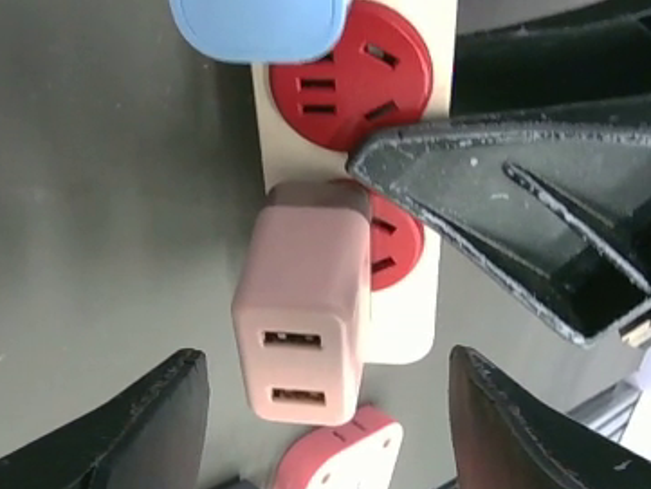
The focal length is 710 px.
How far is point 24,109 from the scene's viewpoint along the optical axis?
14.6 centimetres

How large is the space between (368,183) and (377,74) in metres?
0.025

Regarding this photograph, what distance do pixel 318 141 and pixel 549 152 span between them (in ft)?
0.173

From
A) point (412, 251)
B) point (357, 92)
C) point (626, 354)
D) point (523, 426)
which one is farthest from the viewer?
point (626, 354)

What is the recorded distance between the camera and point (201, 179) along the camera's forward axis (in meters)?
0.189

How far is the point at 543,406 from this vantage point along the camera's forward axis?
107 millimetres

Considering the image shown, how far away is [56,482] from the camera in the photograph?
0.078m

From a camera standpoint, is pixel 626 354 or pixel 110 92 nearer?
pixel 110 92

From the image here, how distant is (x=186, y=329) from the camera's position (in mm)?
207

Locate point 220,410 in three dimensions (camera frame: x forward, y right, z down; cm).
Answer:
(23.4, -3.5, 5.6)

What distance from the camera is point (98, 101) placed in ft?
0.517

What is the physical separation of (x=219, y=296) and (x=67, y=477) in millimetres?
132

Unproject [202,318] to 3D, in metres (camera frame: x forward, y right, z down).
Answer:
(0.210, -0.037, 0.022)

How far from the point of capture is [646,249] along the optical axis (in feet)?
0.573

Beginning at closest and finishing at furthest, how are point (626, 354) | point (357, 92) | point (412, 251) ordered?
point (357, 92), point (412, 251), point (626, 354)

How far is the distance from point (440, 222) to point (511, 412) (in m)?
0.076

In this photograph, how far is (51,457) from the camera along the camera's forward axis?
87 mm

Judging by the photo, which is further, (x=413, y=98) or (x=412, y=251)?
(x=412, y=251)

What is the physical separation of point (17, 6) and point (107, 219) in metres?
0.053

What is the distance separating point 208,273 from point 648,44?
135 mm

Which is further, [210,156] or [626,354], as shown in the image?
[626,354]

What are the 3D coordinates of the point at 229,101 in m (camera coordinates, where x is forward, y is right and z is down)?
(0.186, -0.025, -0.037)

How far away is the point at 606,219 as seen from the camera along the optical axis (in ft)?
0.569
